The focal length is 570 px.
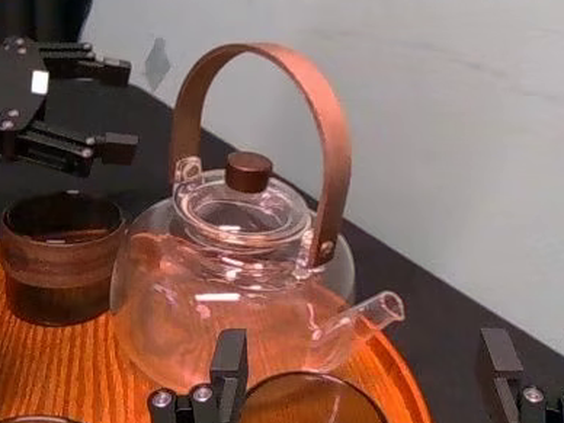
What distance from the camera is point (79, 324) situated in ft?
1.217

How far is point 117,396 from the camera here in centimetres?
32.3

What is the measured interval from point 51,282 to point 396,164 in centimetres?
30.1

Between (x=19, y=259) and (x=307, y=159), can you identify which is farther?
(x=307, y=159)

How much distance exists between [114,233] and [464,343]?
25.0 cm

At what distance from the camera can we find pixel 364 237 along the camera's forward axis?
537 millimetres

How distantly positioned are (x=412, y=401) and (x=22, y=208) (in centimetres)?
26.6

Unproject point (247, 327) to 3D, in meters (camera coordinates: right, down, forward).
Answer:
(-0.017, 0.059, 0.302)

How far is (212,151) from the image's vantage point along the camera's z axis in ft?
2.239

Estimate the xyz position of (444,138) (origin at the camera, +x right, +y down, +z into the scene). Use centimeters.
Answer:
(13.7, -6.1, 47.0)

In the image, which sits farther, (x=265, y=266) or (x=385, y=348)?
(x=385, y=348)

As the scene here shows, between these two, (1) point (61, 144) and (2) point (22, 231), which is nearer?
(1) point (61, 144)

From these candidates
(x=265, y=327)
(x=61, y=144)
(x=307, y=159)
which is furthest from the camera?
(x=307, y=159)

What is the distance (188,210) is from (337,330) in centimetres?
10.6

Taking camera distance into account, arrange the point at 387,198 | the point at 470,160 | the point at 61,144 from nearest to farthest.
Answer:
the point at 61,144
the point at 470,160
the point at 387,198

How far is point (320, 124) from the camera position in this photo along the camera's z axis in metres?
0.270

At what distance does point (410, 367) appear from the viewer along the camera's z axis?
37.8cm

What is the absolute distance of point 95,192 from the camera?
1.796ft

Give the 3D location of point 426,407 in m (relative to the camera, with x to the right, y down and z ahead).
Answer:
(0.082, 0.110, 0.322)

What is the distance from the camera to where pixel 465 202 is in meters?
0.463

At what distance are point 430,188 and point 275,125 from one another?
0.721 ft

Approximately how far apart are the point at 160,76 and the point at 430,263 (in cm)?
51.2

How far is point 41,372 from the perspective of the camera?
1.087ft
